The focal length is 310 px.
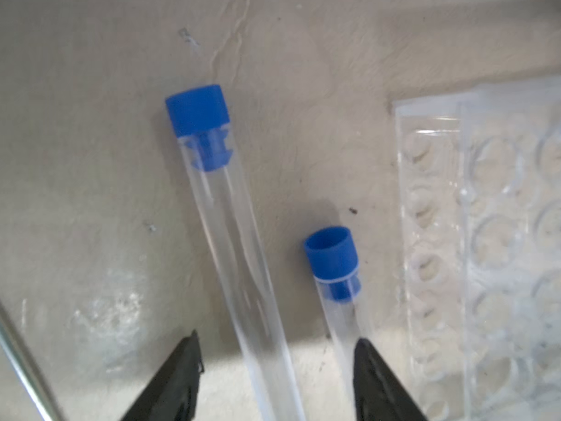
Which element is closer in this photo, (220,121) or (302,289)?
(220,121)

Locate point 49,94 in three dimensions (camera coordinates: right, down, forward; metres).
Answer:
(-0.063, -0.030, 0.082)

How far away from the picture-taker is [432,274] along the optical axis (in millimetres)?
120

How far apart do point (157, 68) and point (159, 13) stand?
0.045 feet

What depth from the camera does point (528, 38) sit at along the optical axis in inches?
4.03

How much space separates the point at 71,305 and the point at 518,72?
0.164 m

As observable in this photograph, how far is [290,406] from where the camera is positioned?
0.123m

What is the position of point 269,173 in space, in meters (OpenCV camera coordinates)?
(-0.004, -0.012, 0.099)

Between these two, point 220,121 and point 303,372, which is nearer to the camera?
point 220,121

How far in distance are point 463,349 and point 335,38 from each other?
123mm

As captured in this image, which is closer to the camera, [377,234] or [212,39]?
[212,39]

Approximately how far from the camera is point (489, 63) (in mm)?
102

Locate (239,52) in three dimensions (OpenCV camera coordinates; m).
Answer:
(-0.012, -0.044, 0.087)

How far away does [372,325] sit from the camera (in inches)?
4.77

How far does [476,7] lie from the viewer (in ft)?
0.316

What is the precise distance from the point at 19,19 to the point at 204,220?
0.229 ft

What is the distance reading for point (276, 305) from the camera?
111 mm

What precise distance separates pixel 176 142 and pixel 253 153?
0.023 m

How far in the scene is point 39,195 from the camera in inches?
3.46

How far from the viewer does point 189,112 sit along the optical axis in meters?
0.080

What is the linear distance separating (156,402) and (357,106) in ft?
0.302
